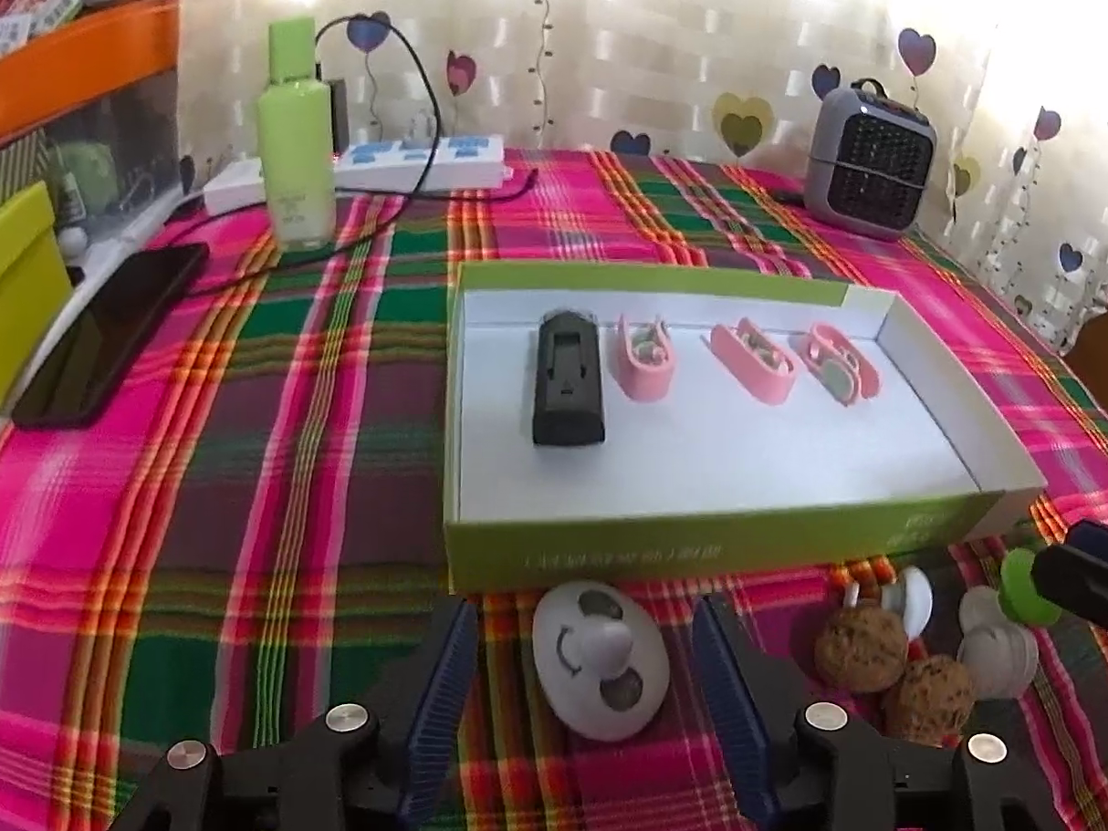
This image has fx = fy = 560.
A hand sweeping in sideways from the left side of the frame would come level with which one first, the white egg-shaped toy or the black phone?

the black phone

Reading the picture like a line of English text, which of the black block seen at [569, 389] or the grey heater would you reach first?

the black block

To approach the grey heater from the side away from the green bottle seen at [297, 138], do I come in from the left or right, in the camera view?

right

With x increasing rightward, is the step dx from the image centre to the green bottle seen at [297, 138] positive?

no

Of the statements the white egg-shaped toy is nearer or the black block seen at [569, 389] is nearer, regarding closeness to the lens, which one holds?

the white egg-shaped toy is nearer

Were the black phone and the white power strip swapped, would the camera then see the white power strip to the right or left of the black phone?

left

